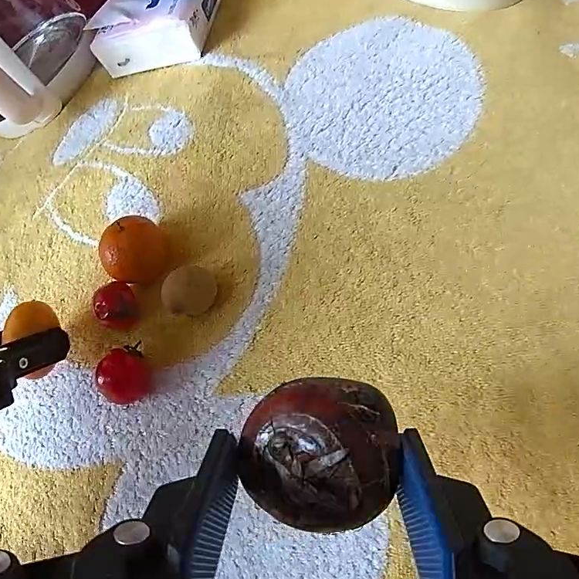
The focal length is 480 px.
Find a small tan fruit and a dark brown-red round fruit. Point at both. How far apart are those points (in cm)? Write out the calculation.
Small tan fruit: pixel (191, 290), depth: about 23.9 cm
Dark brown-red round fruit: pixel (319, 461), depth: about 10.6 cm
Gap across the image: about 8.0 cm
Depth gap = 23.9 - 10.6 = 13.3 cm
Total distance = sqrt(gap across the image^2 + depth gap^2) = sqrt(8.0^2 + 13.3^2) = 15.5 cm
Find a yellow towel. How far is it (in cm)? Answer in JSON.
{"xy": [516, 217], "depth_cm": 23.2}
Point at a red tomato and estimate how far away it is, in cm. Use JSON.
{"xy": [122, 377], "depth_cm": 23.1}
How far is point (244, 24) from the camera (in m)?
0.344
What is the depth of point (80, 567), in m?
0.066
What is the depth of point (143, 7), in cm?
31.0
